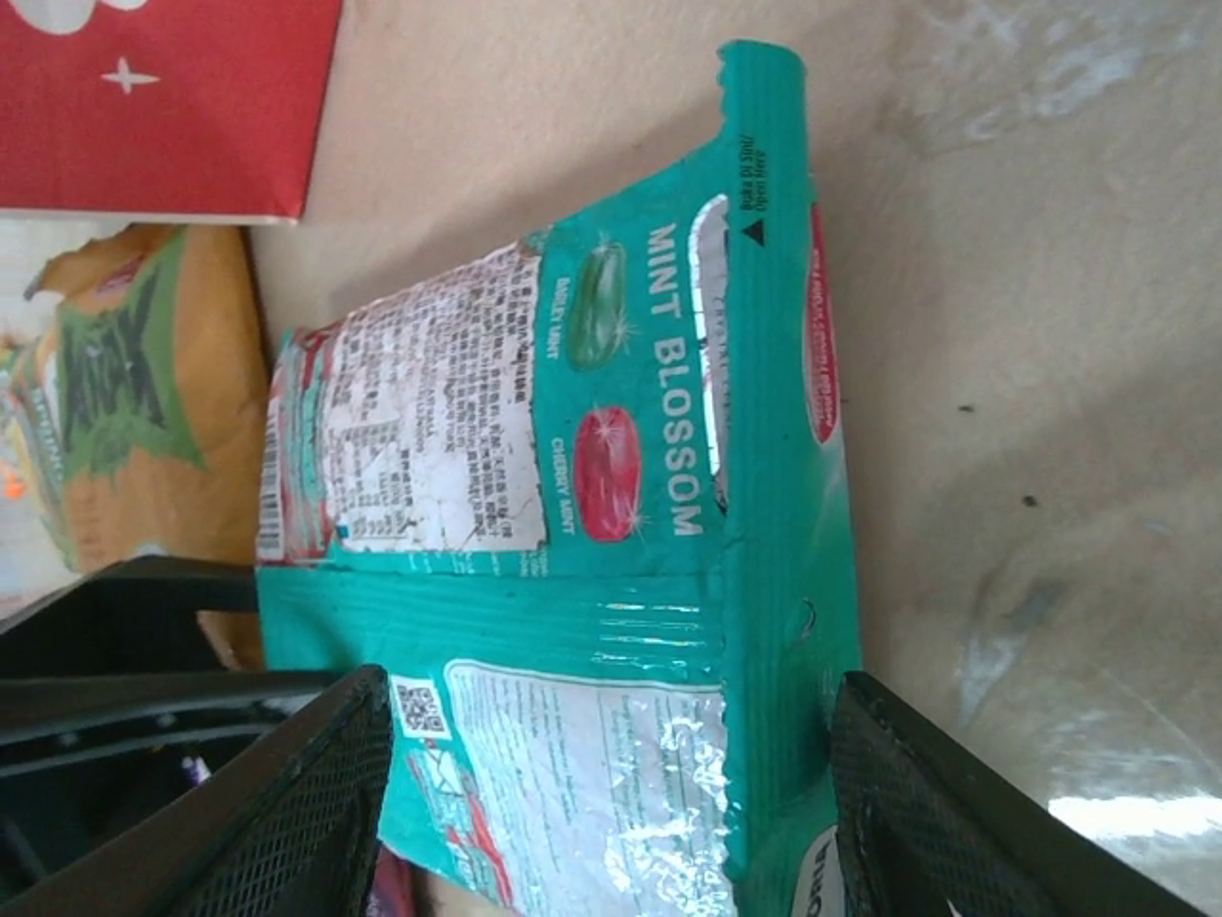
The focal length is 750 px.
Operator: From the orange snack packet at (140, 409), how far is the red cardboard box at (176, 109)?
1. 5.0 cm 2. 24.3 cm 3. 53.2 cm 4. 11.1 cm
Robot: 4
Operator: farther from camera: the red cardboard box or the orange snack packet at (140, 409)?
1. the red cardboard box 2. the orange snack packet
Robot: 2
